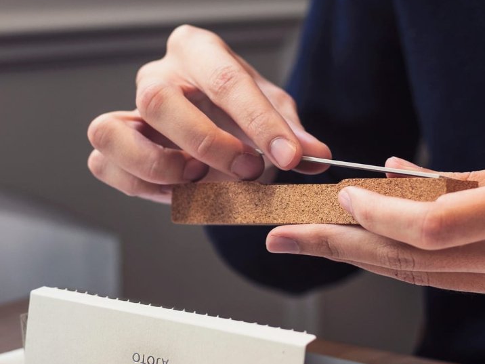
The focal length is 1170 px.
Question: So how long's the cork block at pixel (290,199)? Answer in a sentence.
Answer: It's 15.5cm long.

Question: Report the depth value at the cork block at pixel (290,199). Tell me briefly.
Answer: Roughly 58.5cm.

